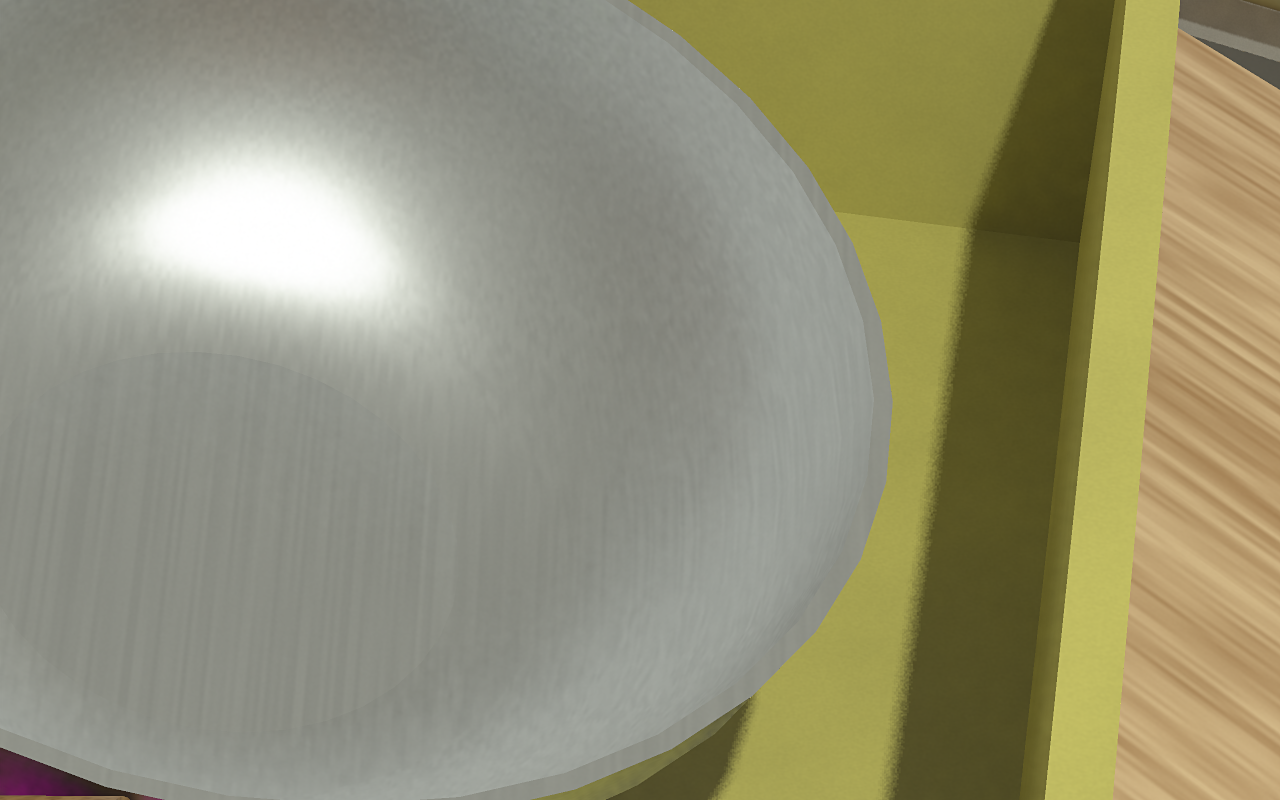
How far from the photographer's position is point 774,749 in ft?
2.424

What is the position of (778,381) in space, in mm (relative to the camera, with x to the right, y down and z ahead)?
(22, -3, 688)

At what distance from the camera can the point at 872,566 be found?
77.7 centimetres

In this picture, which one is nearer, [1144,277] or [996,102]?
[1144,277]

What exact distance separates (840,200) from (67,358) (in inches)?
8.09

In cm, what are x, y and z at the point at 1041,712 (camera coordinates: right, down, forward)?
(6.1, 4.7, 65.1)

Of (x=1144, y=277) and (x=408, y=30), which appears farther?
(x=408, y=30)

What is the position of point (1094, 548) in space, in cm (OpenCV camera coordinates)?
(6.4, 2.1, 60.6)

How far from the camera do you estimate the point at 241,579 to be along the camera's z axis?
2.242 feet

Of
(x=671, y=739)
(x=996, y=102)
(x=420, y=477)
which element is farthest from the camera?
(x=996, y=102)

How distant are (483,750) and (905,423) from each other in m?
0.171

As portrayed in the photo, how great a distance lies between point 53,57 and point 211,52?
2.7cm

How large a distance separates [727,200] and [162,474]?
10.2 cm

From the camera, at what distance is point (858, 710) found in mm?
748

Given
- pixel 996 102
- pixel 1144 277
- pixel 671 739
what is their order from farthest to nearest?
pixel 996 102
pixel 1144 277
pixel 671 739

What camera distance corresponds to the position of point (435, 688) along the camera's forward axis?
0.676 m

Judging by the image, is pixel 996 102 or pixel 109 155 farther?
pixel 996 102

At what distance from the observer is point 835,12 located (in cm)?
82.9

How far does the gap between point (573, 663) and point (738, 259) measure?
74 millimetres

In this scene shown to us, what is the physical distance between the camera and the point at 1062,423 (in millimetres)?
787

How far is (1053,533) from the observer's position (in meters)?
0.738

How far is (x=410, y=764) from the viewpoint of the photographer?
26.11 inches

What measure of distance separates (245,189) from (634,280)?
6.8 centimetres
